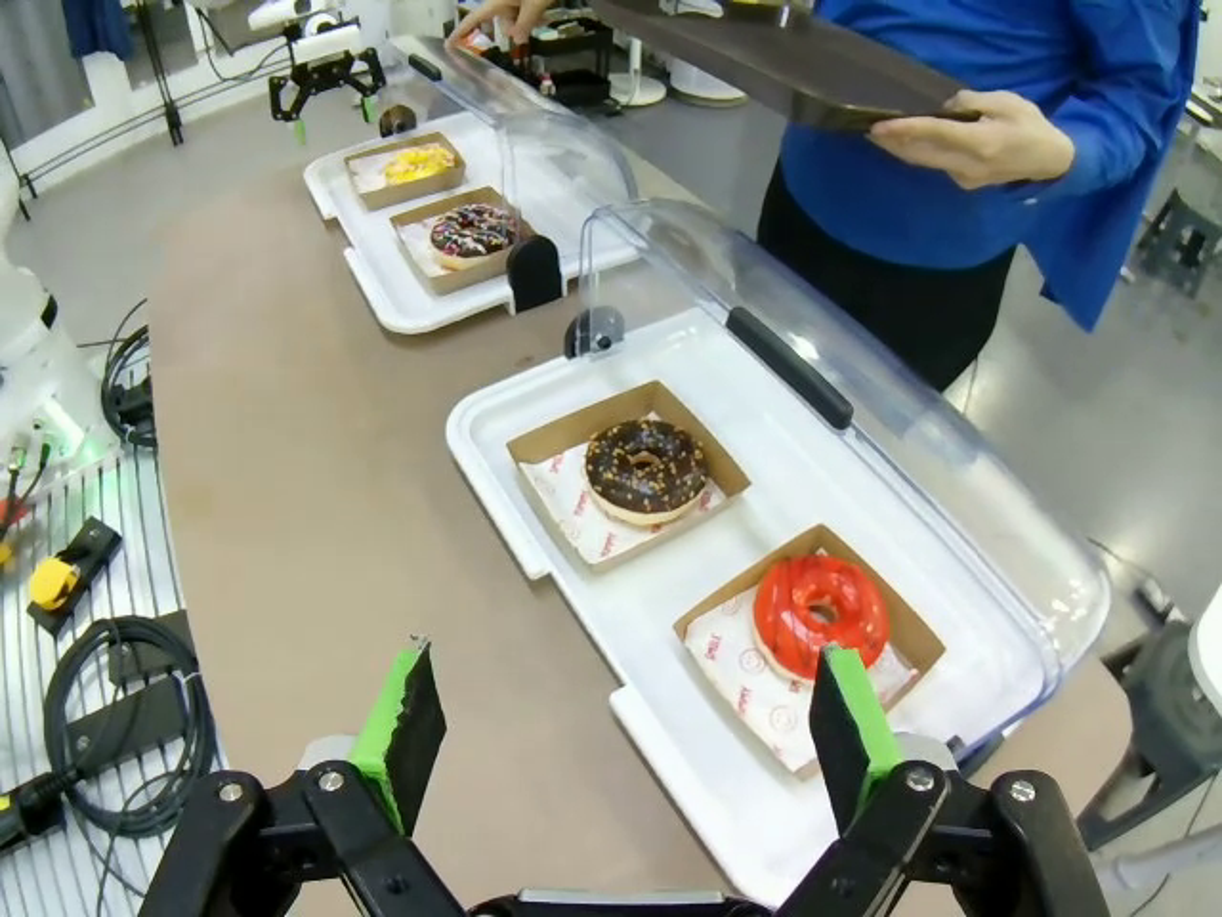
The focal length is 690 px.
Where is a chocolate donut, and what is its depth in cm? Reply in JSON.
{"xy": [646, 469], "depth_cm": 51.2}
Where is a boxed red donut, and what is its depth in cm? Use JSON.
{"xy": [766, 698], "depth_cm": 43.3}
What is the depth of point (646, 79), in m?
3.214
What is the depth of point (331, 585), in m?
0.485
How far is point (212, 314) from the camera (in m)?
0.685
